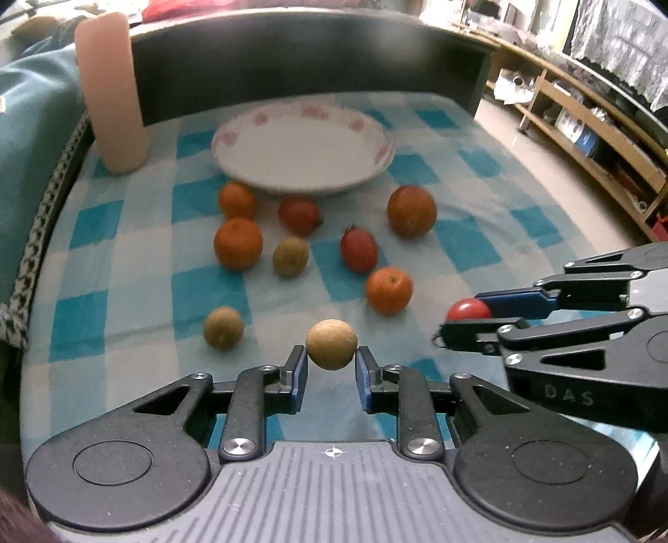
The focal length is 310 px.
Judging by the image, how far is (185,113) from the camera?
1.108 ft

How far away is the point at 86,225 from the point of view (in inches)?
8.67

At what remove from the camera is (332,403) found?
168 mm

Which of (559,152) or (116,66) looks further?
(559,152)

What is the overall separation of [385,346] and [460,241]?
12.2cm

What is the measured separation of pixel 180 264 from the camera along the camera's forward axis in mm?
210

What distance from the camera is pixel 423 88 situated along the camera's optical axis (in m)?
0.412

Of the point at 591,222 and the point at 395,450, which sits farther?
the point at 591,222

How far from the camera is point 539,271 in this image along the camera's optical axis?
0.783 ft

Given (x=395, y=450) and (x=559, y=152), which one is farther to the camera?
(x=559, y=152)

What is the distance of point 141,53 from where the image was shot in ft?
0.783

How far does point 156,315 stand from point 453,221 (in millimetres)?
252

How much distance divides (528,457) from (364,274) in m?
0.179

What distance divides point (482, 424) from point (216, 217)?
0.237 m

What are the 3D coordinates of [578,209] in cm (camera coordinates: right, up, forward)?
(86.3, 25.7, 82.5)

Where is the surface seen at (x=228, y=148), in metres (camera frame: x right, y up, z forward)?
(-0.100, 0.129, 0.270)

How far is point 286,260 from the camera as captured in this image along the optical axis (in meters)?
0.204

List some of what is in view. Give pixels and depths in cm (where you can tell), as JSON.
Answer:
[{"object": "flowered white plate", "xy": [234, 161]}, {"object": "loose oranges", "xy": [238, 243], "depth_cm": 19.7}, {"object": "tan longan", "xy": [332, 343], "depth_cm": 13.9}]
